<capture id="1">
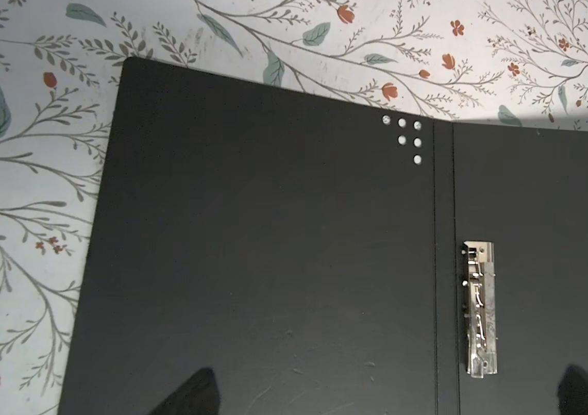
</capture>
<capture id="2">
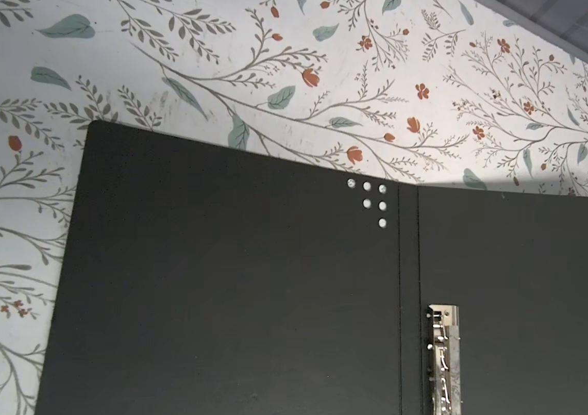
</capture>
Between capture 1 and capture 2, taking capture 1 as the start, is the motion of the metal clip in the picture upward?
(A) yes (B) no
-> B
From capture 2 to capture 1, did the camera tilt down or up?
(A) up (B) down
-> B
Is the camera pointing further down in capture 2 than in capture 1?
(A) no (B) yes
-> A
